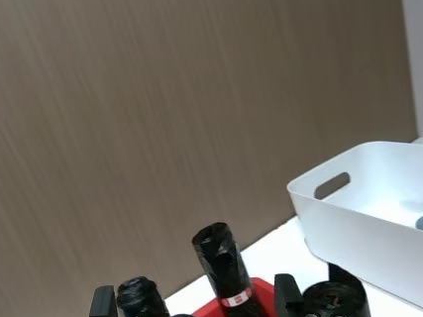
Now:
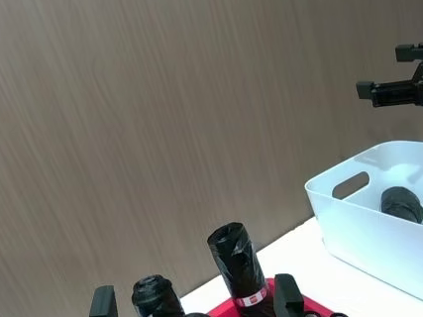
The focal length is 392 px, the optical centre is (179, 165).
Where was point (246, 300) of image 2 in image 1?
[231, 300]
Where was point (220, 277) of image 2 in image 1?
[204, 278]
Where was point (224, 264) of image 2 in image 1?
[209, 264]
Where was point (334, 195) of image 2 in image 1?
[316, 196]
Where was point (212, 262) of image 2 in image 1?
[197, 262]
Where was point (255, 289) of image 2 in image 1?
[240, 289]
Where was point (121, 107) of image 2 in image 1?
[104, 108]
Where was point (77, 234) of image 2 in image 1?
[60, 237]
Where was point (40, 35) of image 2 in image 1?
[21, 34]
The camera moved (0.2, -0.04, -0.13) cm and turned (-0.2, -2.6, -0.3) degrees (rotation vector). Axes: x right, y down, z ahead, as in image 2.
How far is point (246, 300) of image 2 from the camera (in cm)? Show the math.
In image 1: (231, 300)
Lens distortion: small
With the camera's turn undone = (231, 300) rotated by (0.2, 2.6, 0.3) degrees = (248, 300)
Disparity in x = 248 - 246 = 2 px, too small to triangulate
Depth by eye ~ 40.4 cm
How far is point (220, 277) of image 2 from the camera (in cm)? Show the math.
In image 1: (204, 278)
Lens distortion: small
With the camera's turn undone = (204, 278) rotated by (0.2, 2.6, 0.3) degrees = (221, 277)
Disparity in x = 221 - 220 = 1 px, too small to triangulate
Depth by eye ~ 62.9 cm
